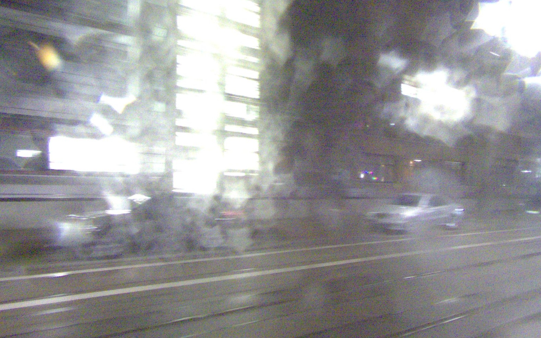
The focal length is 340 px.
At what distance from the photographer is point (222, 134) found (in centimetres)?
1892

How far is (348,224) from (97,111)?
1563 centimetres

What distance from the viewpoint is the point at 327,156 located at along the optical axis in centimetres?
2295

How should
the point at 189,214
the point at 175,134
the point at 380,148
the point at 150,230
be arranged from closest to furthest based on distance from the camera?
the point at 150,230 → the point at 189,214 → the point at 175,134 → the point at 380,148

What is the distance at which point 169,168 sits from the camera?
18093 mm

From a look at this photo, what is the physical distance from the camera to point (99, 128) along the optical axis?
18.0m

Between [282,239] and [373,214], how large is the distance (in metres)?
4.79

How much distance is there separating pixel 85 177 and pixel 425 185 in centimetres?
3164

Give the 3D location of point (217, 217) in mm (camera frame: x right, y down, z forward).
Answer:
(-1380, 1217, 8667)

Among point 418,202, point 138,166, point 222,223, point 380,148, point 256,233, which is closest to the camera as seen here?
point 222,223

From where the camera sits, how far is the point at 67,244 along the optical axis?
6793 mm

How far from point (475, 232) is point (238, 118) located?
12.5 meters

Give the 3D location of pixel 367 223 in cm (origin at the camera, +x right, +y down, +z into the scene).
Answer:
(373, 201, 1281)

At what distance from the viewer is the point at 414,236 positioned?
11.3 meters

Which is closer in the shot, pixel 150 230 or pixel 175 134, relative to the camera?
pixel 150 230

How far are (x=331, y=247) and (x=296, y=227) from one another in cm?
183

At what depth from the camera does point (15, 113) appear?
17.2 metres

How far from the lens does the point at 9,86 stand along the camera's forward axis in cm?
1666

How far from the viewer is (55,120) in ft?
59.7

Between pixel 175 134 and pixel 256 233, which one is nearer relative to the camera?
pixel 256 233

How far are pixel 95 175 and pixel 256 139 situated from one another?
31.5 feet

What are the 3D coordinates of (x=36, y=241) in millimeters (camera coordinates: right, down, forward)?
(-5452, 1626, 7688)
